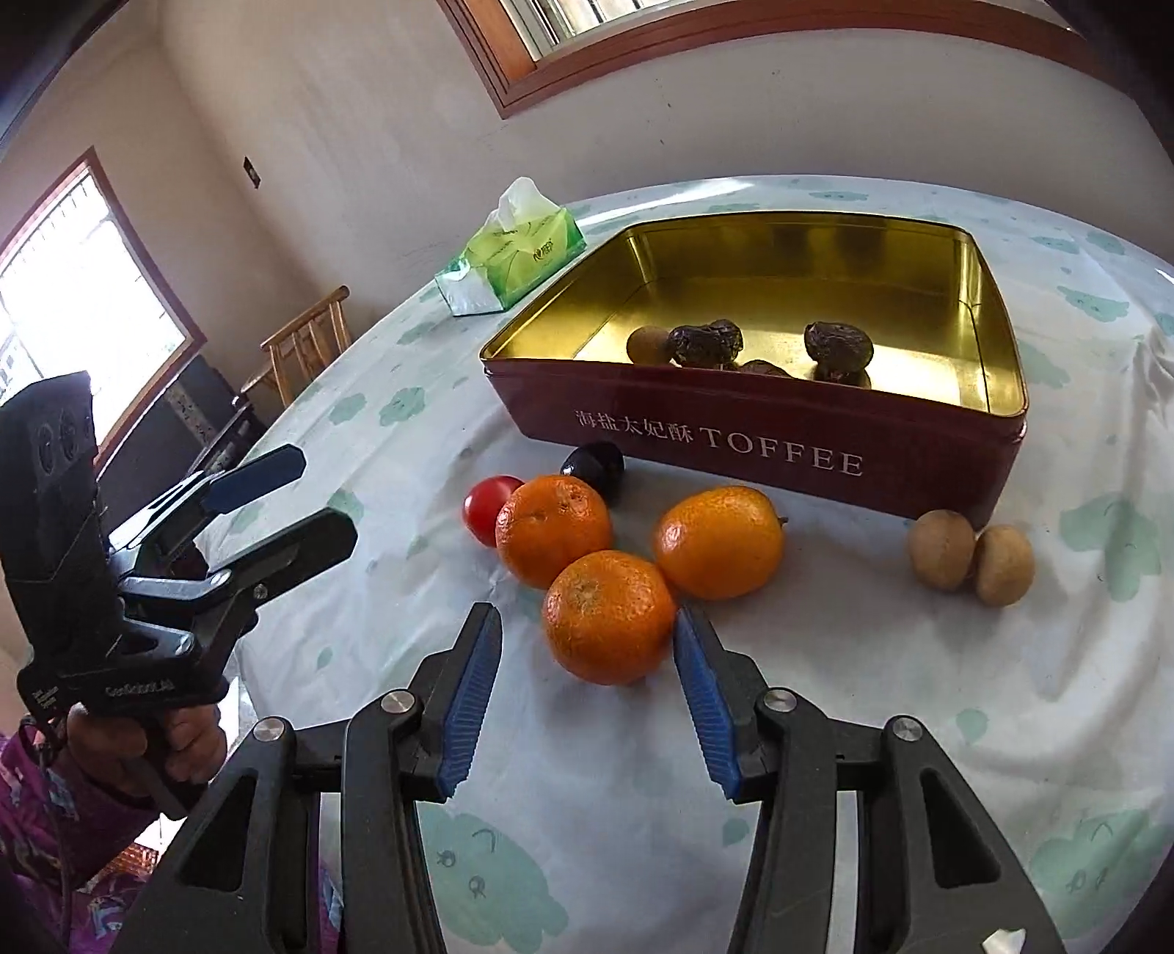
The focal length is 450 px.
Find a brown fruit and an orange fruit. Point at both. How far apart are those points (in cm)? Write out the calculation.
Brown fruit: at (939, 541), depth ~ 10.3 cm
Orange fruit: at (609, 610), depth ~ 12.2 cm
Offset in the image plane ~ 10.0 cm
Depth offset = 12.2 - 10.3 = 1.9 cm
Distance = sqrt(offset in the image plane**2 + depth offset**2) = sqrt(10.0**2 + 1.9**2) = 10.2 cm
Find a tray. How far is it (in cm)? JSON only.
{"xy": [931, 435], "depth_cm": 10.2}
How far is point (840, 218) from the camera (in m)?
0.20
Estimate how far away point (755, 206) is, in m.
0.38
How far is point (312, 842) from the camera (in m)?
0.05
